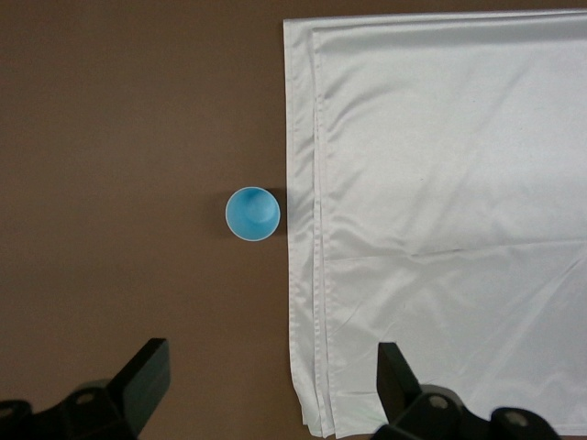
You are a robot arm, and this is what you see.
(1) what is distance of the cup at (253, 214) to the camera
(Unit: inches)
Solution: Approx. 22.9 inches.
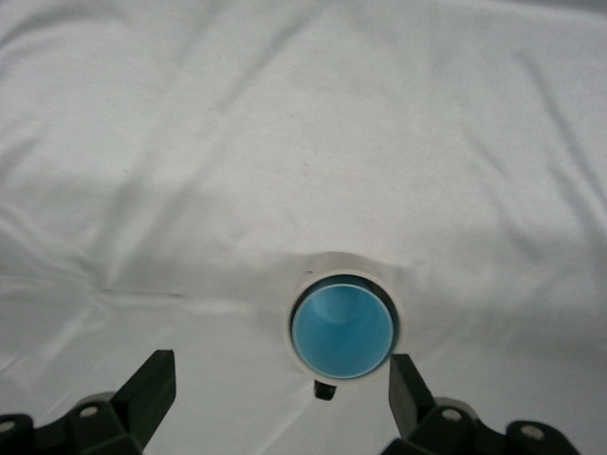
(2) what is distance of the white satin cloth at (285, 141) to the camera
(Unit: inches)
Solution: Approx. 13.7 inches.
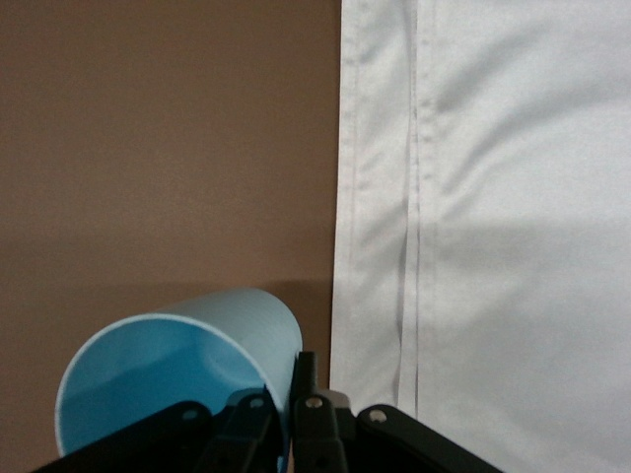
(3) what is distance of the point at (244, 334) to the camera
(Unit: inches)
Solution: Approx. 5.2 inches.
